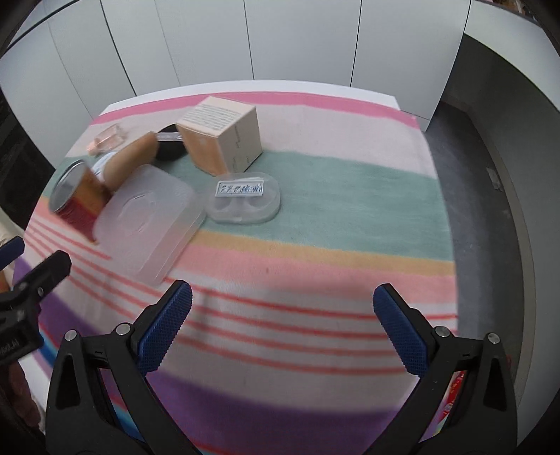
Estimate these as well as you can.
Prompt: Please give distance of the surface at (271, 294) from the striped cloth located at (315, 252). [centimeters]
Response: 4.0

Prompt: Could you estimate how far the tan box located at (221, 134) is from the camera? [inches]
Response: 5.3

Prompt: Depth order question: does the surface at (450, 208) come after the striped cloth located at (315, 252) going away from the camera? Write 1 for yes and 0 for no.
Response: 1

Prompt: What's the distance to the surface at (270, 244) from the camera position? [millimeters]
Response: 147

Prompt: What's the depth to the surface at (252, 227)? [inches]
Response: 6.1

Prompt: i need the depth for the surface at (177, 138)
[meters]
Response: 0.184

